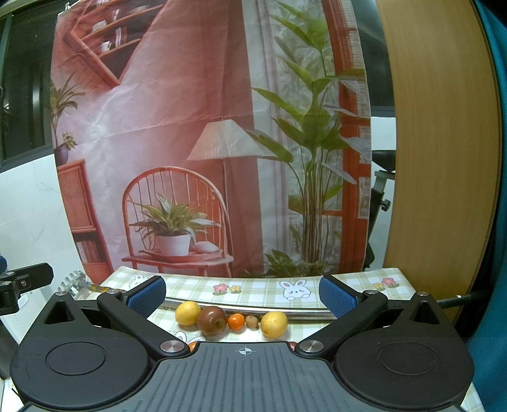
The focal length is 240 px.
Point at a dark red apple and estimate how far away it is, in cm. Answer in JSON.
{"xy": [211, 321], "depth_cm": 45.0}
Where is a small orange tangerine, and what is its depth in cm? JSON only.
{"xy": [236, 322], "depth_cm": 47.1}
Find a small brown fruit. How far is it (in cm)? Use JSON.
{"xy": [252, 322], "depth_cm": 47.5}
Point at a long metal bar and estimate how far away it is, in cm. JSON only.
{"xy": [304, 312], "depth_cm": 47.3}
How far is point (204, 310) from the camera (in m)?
0.47
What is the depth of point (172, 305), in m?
0.54
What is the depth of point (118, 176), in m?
0.78
